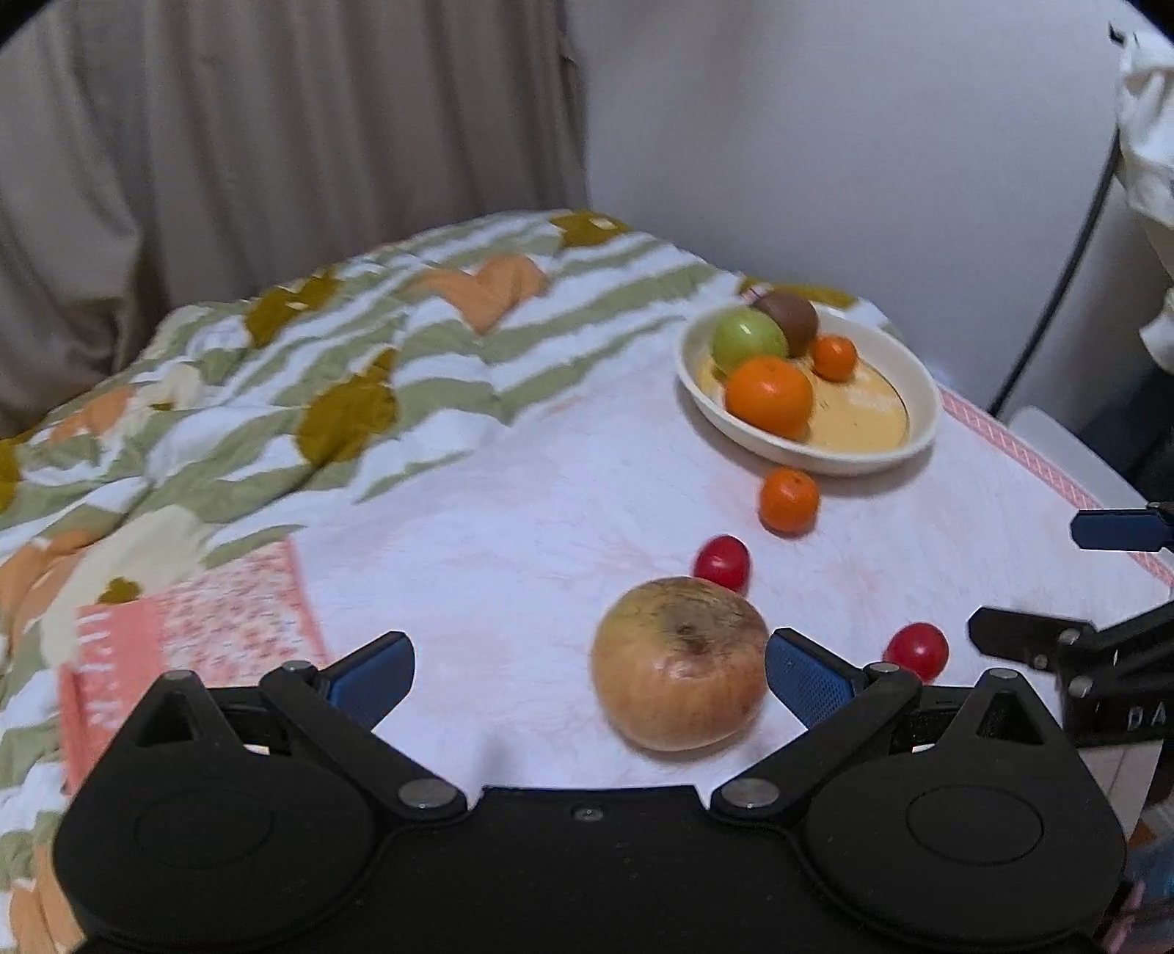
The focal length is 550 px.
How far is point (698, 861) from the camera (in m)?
0.05
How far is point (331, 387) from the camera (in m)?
0.72
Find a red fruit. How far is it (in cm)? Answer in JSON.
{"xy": [723, 561], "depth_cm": 25.9}
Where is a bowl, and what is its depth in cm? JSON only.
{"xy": [878, 349], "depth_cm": 38.8}
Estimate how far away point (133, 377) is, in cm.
76.3
